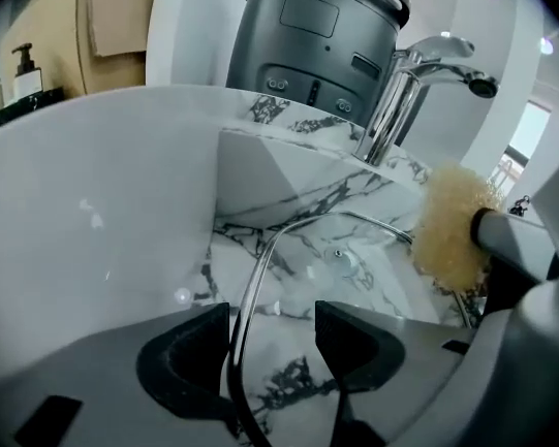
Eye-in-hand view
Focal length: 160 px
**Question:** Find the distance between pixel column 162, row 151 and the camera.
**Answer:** 5.9cm.

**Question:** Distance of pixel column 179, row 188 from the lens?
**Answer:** 8.6cm.

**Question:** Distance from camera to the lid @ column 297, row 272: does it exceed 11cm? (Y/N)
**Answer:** Y.

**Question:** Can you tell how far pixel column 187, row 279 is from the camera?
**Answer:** 12.7cm.

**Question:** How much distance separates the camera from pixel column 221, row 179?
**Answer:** 17.9cm.

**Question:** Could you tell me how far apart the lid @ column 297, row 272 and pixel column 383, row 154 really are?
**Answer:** 20.4cm.

